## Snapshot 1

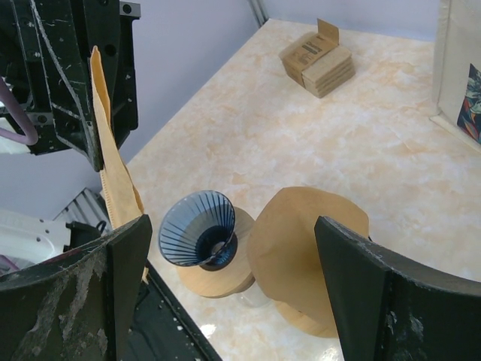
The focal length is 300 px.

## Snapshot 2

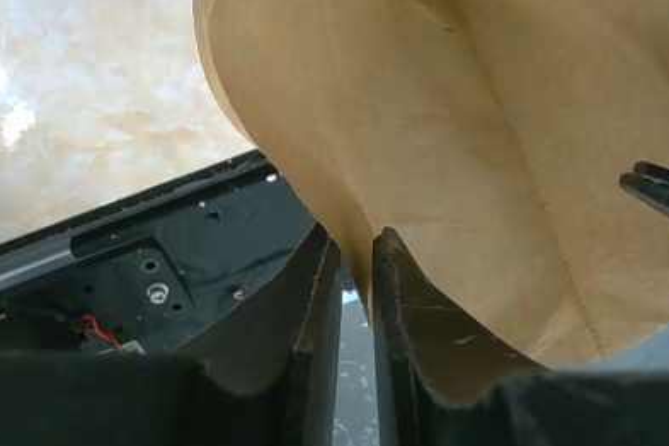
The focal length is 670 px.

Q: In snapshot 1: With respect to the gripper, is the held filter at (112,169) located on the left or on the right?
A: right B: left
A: B
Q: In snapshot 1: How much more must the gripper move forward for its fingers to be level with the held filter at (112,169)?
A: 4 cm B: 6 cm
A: A
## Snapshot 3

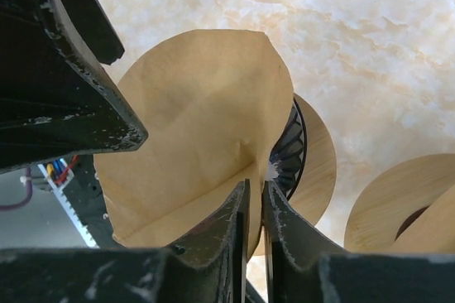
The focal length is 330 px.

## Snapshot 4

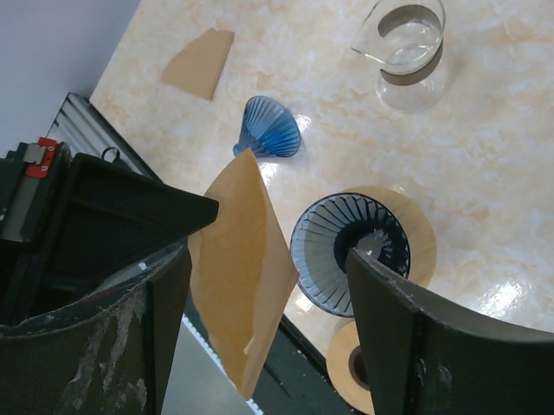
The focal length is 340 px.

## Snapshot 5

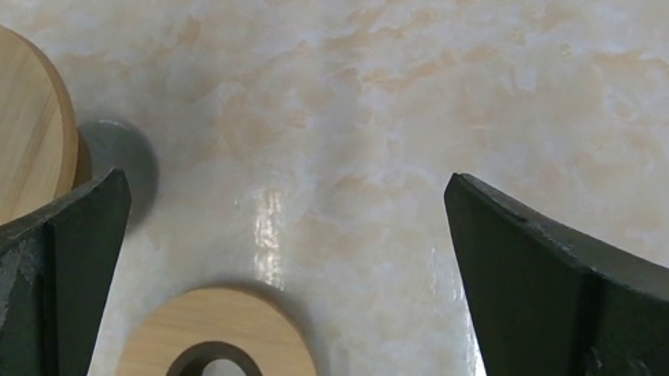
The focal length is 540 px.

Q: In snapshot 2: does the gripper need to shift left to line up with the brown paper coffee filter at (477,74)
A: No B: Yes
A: A
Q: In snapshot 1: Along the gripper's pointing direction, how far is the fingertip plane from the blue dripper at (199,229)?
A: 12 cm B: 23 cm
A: A
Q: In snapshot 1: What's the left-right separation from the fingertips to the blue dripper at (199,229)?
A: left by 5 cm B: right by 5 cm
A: A
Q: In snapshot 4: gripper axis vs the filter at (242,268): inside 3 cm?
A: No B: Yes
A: A
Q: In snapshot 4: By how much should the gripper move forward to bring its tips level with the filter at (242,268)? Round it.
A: 2 cm
